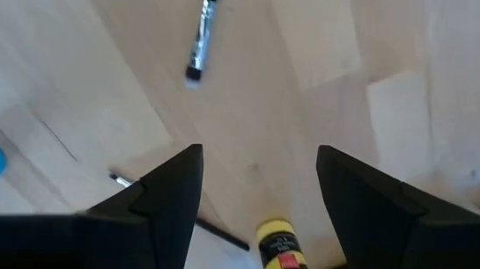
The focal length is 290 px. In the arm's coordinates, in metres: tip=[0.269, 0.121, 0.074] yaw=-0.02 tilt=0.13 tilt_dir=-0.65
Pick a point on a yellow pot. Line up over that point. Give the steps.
Yellow pot: pixel (277, 245)
Going straight down, the gripper lands at: (238, 80)
Error right in the picture ≈ 0.031 m
Error up in the picture ≈ -0.131 m
Picture right, in the arm's axes = (cos(yaw), sin(yaw)) = (cos(-0.02), sin(-0.02)) = (1.000, -0.020)
Picture up, in the arm's axes = (-sin(yaw), cos(yaw)) = (0.020, 1.000)
Move = error right × picture right + error up × picture up = 0.031 × (1.000, -0.020) + (-0.131) × (0.020, 1.000) = (0.028, -0.132) m
Target = tip + move = (0.269, 0.121) + (0.028, -0.132) = (0.297, -0.011) m
Length of the move = √(0.028² + (-0.132)²) = 0.135 m
Lined up before the move (within 0.02 m)? 0.135 ≥ 0.02, so no
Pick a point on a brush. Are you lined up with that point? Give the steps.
Brush: pixel (204, 17)
Going straight down, the gripper lands at: (238, 80)
Error right in the picture ≈ -0.021 m
Error up in the picture ≈ 0.042 m
Picture right, in the arm's axes = (cos(yaw), sin(yaw)) = (cos(-0.02), sin(-0.02)) = (1.000, -0.020)
Picture up, in the arm's axes = (-sin(yaw), cos(yaw)) = (0.020, 1.000)
Move = error right × picture right + error up × picture up = -0.021 × (1.000, -0.020) + 0.042 × (0.020, 1.000) = (-0.020, 0.042) m
Target = tip + move = (0.269, 0.121) + (-0.020, 0.042) = (0.249, 0.163) m
Length of the move = √((-0.020)² + 0.042²) = 0.047 m
Lined up (within 0.02 m)? 0.047 ≥ 0.02, so no
